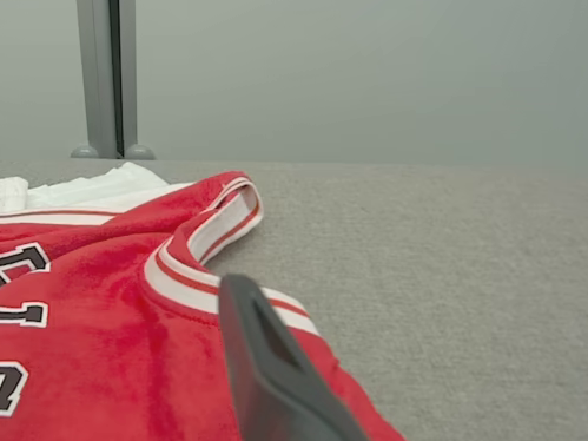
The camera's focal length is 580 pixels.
So is point <506, 182> further from the camera than 800 mm, would you say? Yes or no?
=> no
What's the range from the camera to point <532, 315>?
=> 310 mm
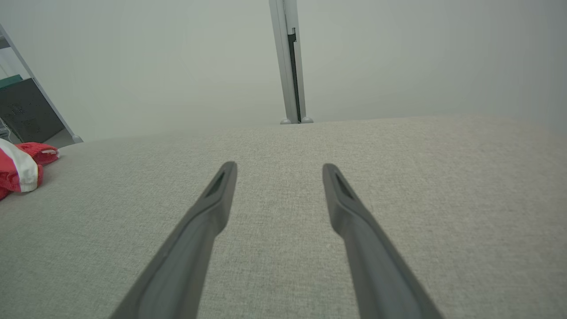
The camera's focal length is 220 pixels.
So is point <78, 155> further from the camera than 200 mm, would you say? Yes or no?
=> yes
What's the range from the camera to point <421, 41>?
=> 519 mm
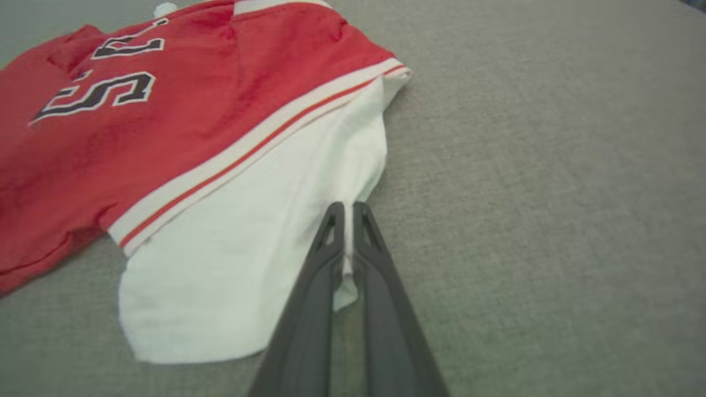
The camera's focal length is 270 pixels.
So is point <406, 99> further from the camera than 60 mm, would you say? Yes or no?
=> yes
What's the range from the camera to point <125, 230>?
=> 110 mm
